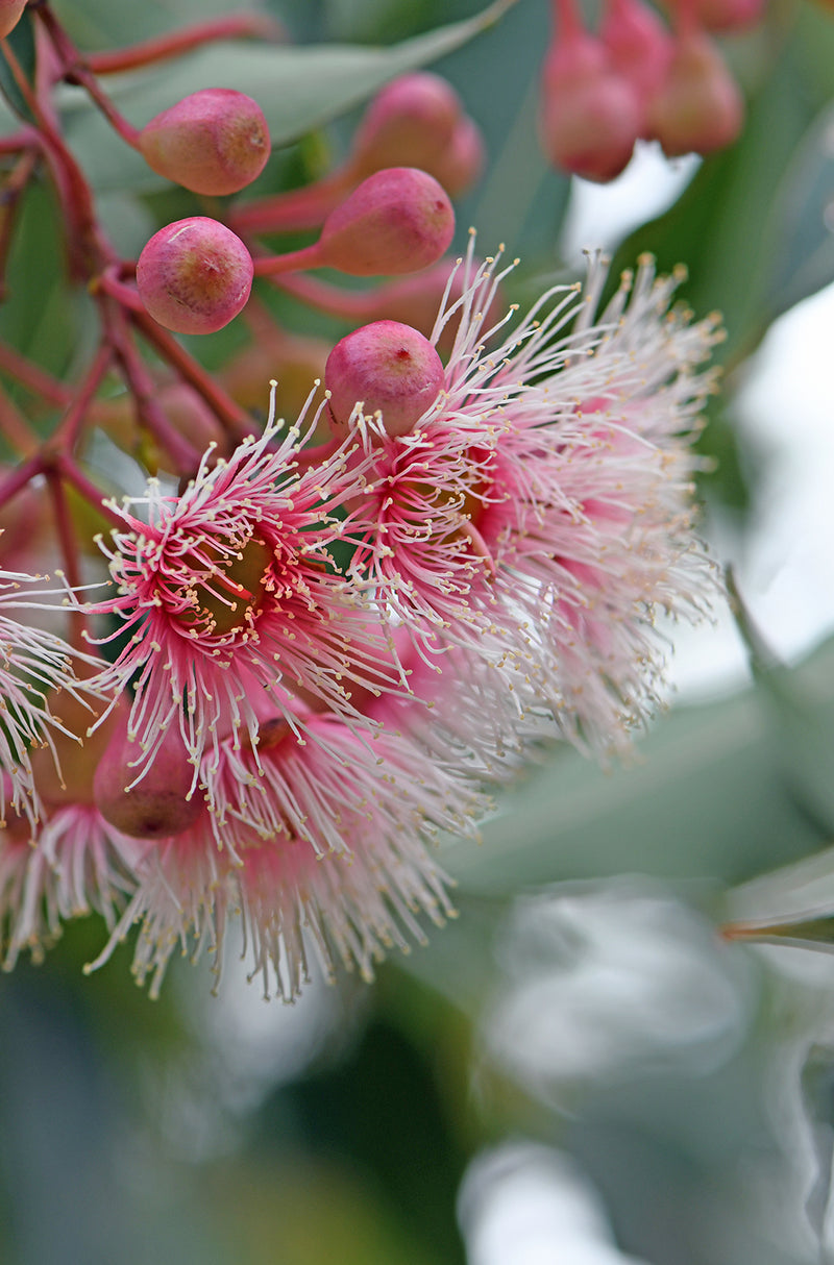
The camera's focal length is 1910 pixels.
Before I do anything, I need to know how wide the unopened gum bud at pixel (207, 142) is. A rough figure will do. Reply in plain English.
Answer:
I'd say 9 millimeters.
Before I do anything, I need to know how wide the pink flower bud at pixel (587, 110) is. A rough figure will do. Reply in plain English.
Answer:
I'd say 10 millimeters.
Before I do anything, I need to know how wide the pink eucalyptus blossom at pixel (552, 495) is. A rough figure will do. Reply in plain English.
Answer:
I'd say 39 millimeters.
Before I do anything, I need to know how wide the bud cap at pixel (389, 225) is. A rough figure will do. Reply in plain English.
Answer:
I'd say 8 millimeters.
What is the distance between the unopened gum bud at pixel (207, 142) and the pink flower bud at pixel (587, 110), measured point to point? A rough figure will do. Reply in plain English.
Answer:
Just about 56 millimeters.
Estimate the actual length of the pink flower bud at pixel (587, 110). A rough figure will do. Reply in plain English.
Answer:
close to 15 millimeters
